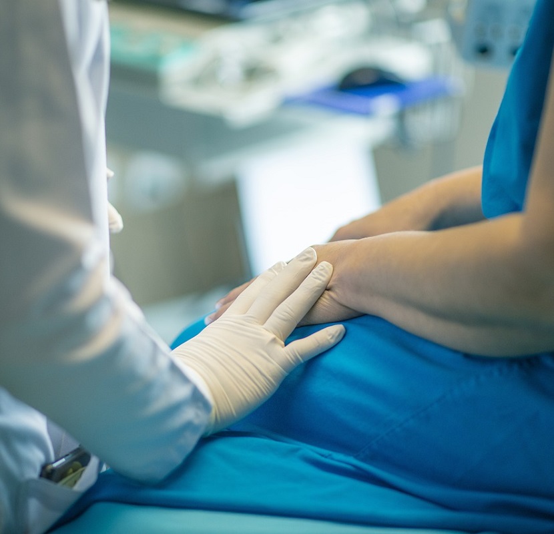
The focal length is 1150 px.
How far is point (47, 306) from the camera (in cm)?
81.3
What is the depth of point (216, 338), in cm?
97.3
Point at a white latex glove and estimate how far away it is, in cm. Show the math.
Pixel: (259, 340)
Edges: (205, 433), (323, 262)
Size in the image = √((323 − 205)² + (433 − 262)²) = 208 px
Physical size ≈ 17.5 cm
Distance = focal length × physical size ÷ size in the image = 1150 × 17.5 ÷ 208 = 96.8 cm
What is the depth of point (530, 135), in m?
0.917
